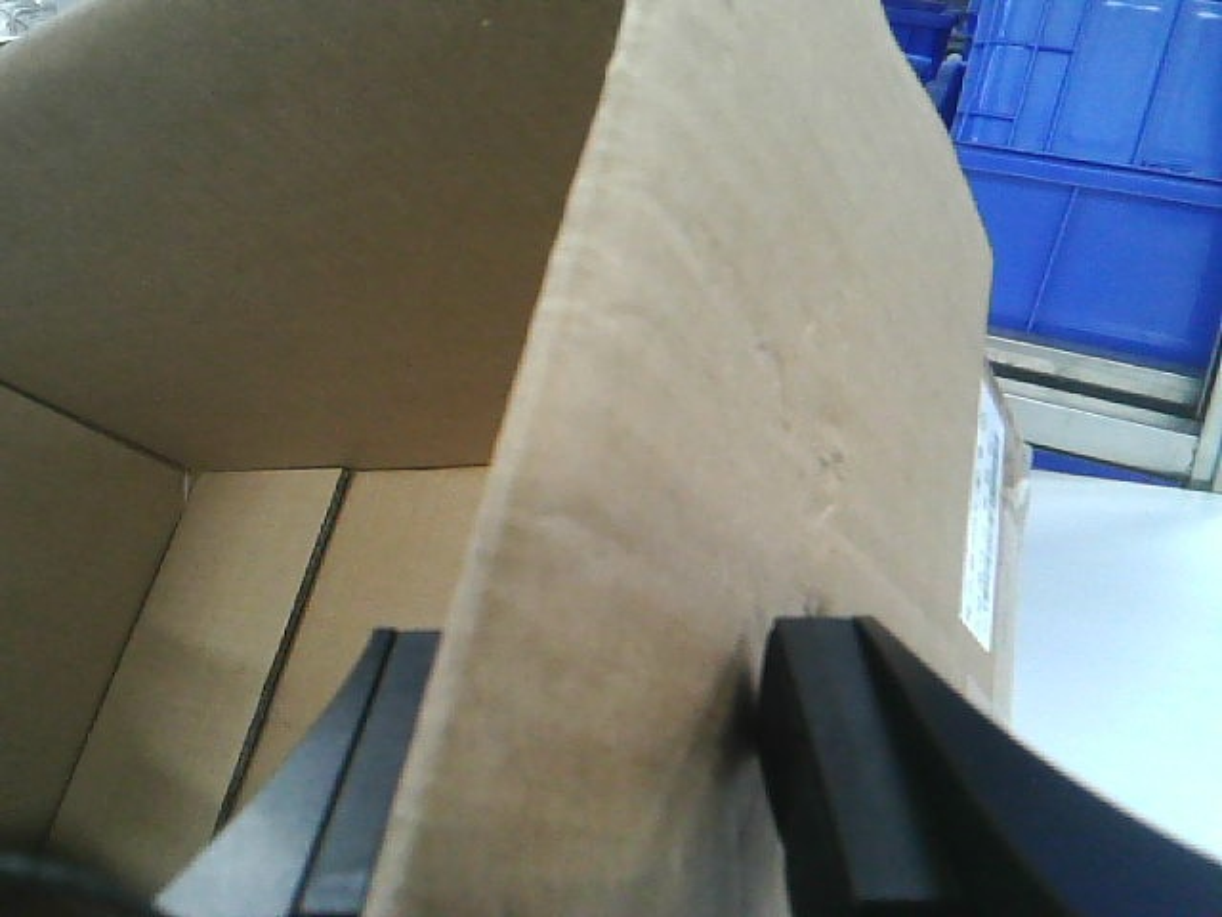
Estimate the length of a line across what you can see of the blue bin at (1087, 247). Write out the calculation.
Actual size ≈ 15.0 cm
Edges: (1072, 346), (1100, 167)
Size in the image = sqrt((1100 - 1072)^2 + (346 - 167)^2) = 181 px
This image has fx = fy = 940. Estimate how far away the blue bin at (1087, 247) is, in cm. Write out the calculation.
Distance from the camera = focal length * actual size / size in the image = 940 * 15.0 / 181 = 77.9 cm
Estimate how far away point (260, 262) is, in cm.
28.2
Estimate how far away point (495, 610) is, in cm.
7.5
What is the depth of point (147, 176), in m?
0.246
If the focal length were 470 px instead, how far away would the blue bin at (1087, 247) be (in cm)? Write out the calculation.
Distance from the camera = focal length * actual size / size in the image = 470 * 15.0 / 181 = 39.0 cm
